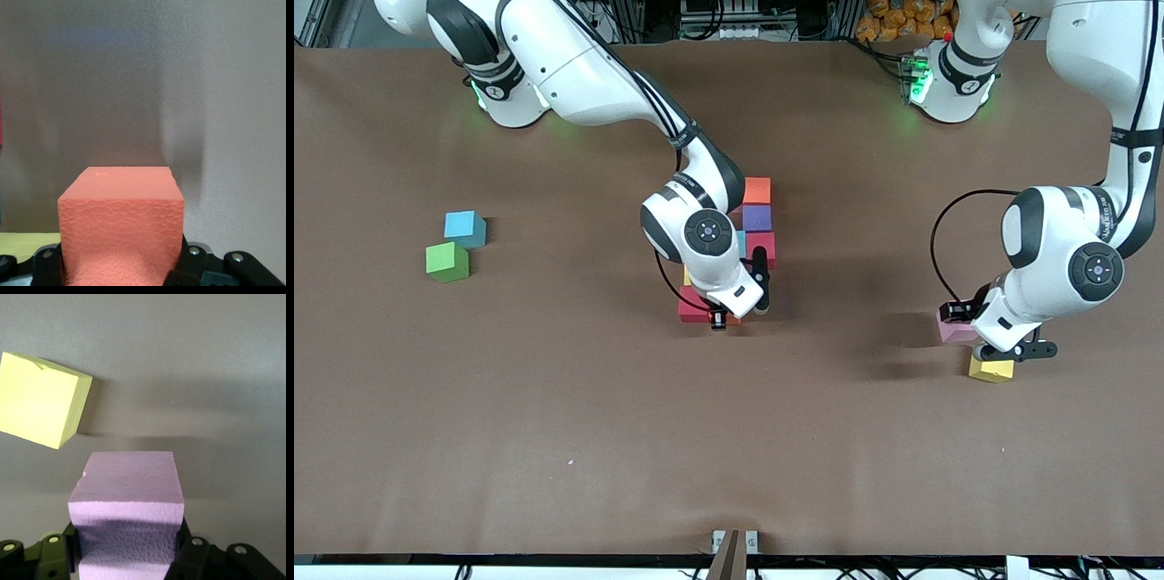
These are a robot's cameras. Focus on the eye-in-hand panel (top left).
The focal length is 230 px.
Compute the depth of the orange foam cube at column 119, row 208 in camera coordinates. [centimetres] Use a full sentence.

The camera sees the orange foam cube at column 119, row 208 at a depth of 10.4 cm.

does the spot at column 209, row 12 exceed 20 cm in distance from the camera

No.

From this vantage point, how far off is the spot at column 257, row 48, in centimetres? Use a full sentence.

The distance between the lens and the spot at column 257, row 48 is 15.8 cm.

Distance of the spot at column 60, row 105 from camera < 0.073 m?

No.

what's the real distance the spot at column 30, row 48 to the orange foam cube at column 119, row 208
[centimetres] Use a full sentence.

From the spot at column 30, row 48 to the orange foam cube at column 119, row 208 it is 12.9 cm.

